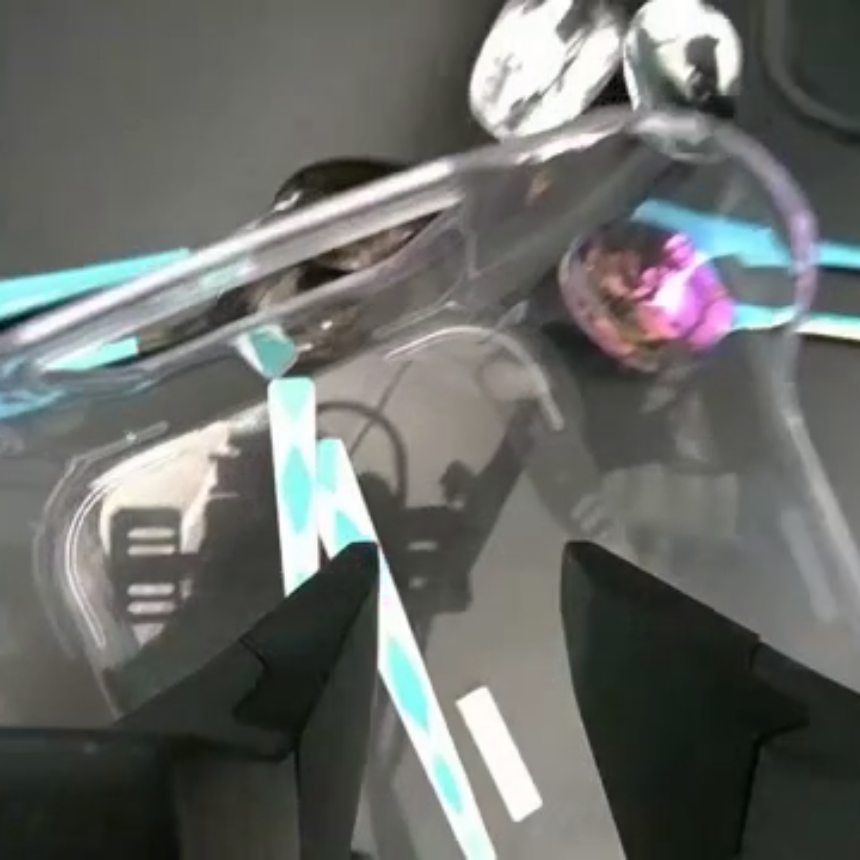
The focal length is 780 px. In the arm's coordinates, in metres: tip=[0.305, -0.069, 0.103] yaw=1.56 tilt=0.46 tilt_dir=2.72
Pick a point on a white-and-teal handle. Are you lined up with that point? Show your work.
White-and-teal handle: at (330, 512)
Where the gripper would land: (359, 533)
Offset right in the picture ≈ -0.009 m
Offset up in the picture ≈ 0.007 m
Picture right, in the arm's axes = (cos(yaw), sin(yaw)) = (cos(1.56), sin(1.56)) = (0.011, 1.000)
Picture up, in the arm's axes = (-sin(yaw), cos(yaw)) = (-1.000, 0.011)
Move = offset right · picture right + offset up · picture up = -0.009 · (0.011, 1.000) + 0.007 · (-1.000, 0.011) = (-0.007, -0.009) m
Target = tip + move = (0.305, -0.069) + (-0.007, -0.009) = (0.298, -0.078) m
Length of the move = √((-0.007)² + (-0.009)²) = 0.011 m
Lined up (within 0.02 m)? 0.011 < 0.02, so yes
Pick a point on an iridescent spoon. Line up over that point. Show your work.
Iridescent spoon: at (641, 285)
Where the gripper would land: (359, 533)
Offset right in the picture ≈ 0.074 m
Offset up in the picture ≈ 0.068 m
Picture right, in the arm's axes = (cos(yaw), sin(yaw)) = (cos(1.56), sin(1.56)) = (0.011, 1.000)
Picture up, in the arm's axes = (-sin(yaw), cos(yaw)) = (-1.000, 0.011)
Move = offset right · picture right + offset up · picture up = 0.074 · (0.011, 1.000) + 0.068 · (-1.000, 0.011) = (-0.067, 0.075) m
Target = tip + move = (0.305, -0.069) + (-0.067, 0.075) = (0.238, 0.006) m
Length of the move = √((-0.067)² + 0.075²) = 0.101 m
Lined up before moving (within 0.02 m)? 0.101 ≥ 0.02, so no
